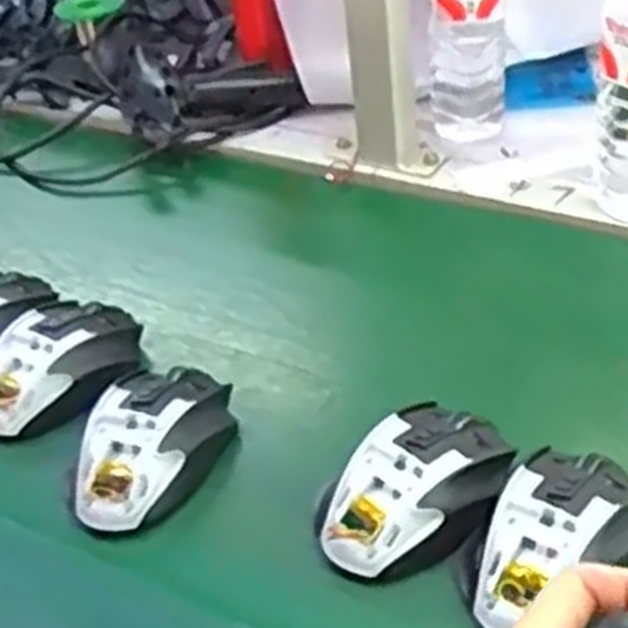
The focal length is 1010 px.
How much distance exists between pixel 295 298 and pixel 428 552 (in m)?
0.35

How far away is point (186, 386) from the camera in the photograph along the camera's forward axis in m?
0.60

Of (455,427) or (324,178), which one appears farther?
(324,178)

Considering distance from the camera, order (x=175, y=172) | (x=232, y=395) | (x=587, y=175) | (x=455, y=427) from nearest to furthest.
1. (x=455, y=427)
2. (x=232, y=395)
3. (x=587, y=175)
4. (x=175, y=172)

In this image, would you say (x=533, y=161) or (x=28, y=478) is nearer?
(x=28, y=478)

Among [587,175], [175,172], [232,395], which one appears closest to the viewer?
[232,395]

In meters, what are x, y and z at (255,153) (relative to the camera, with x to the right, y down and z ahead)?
(-0.050, -0.138, 0.872)

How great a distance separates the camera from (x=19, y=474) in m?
0.60

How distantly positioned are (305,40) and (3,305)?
360 millimetres

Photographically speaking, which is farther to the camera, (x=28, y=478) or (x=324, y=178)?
(x=324, y=178)

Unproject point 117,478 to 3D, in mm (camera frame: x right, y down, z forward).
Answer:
(-105, 88, 554)

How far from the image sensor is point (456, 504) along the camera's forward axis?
0.51 metres

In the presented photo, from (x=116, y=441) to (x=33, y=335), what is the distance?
115mm

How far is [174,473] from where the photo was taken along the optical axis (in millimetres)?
554

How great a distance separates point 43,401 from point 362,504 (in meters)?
0.22

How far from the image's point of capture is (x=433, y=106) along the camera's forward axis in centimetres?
85.3

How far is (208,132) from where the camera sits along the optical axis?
35.43 inches

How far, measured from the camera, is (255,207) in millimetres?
850

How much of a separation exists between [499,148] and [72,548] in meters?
0.48

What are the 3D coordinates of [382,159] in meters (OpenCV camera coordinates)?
(0.056, -0.127, 0.825)

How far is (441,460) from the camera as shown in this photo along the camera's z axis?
1.690 ft

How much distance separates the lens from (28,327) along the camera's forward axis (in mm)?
645

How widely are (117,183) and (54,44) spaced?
249mm
